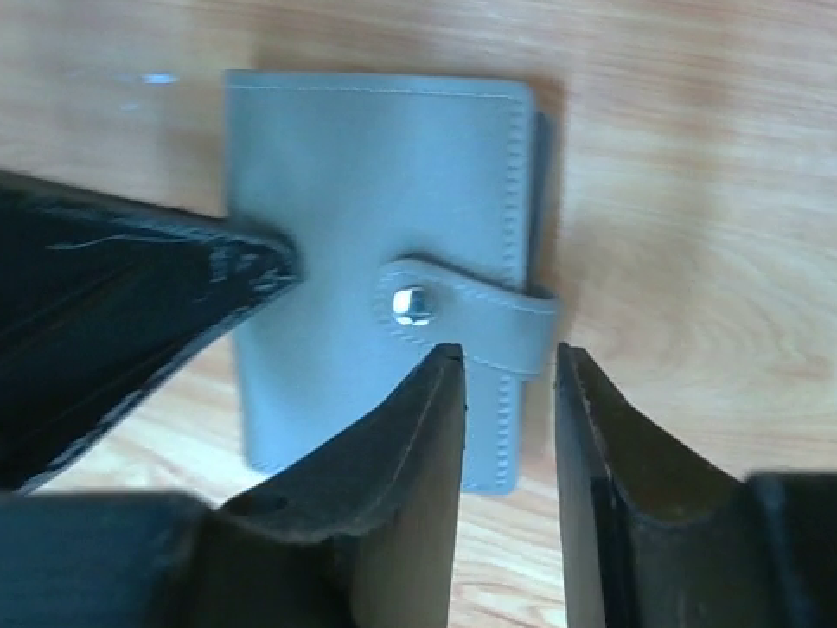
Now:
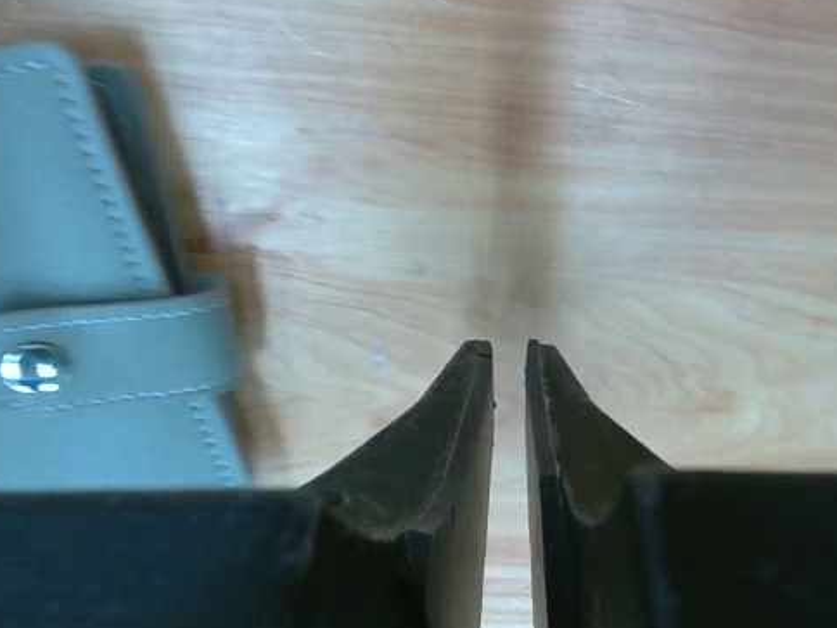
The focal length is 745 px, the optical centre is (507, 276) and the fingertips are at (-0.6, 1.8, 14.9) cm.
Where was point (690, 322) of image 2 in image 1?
[790, 283]
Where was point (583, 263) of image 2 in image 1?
[696, 217]
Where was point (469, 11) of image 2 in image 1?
out of view
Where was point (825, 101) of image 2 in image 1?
out of view
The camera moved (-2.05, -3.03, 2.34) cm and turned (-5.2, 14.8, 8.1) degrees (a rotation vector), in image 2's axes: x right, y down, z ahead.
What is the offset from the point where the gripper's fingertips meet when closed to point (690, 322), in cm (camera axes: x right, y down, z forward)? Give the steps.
Same point in image 1: (790, 283)
Lens distortion: small
With the camera's turn undone = (790, 283) rotated by (5.2, -14.8, -8.1) degrees = (580, 192)
Parallax in y = 192 - 322 = -130 px
Pixels from centre = 192 - 276 = -84 px
Depth = (focal length * move down - pixels from centre * move ahead) / parallax = (745 * (-3.03) - (-84) * 2.34) / (-130) = (-2257.35 - (-196.56)) / (-130) = -2060.79 / (-130) = 15.9 cm
Right of the camera = (x - centre x) * depth / focal length = (690 - 507) * 15.9 / 745 = 3.9 cm
Down from the camera = (y - centre y) * depth / focal length = (322 - 276) * 15.9 / 745 = 1.0 cm
Offset = (right, down, depth) - fingertips = (3.9, 1.0, 15.9) - (-0.6, 1.8, 14.9) = (4.5, -0.8, 1.0) cm
Between the fingers? maybe
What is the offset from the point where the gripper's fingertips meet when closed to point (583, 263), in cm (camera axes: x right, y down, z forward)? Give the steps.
Same point in image 1: (696, 217)
Lens distortion: small
With the camera's turn undone = (696, 217) rotated by (5.2, -14.8, -8.1) degrees = (487, 139)
Parallax in y = 139 - 263 = -124 px
Pixels from centre = 139 - 276 = -137 px
Depth = (focal length * move down - pixels from centre * move ahead) / parallax = (745 * (-3.03) - (-137) * 2.34) / (-124) = (-2257.35 - (-320.58)) / (-124) = -1936.77 / (-124) = 15.6 cm
Right of the camera = (x - centre x) * depth / focal length = (583 - 507) * 15.6 / 745 = 1.6 cm
Down from the camera = (y - centre y) * depth / focal length = (263 - 276) * 15.6 / 745 = -0.3 cm
Offset = (right, down, depth) - fingertips = (1.6, -0.3, 15.6) - (-0.6, 1.8, 14.9) = (2.2, -2.1, 0.7) cm
Between the fingers? no
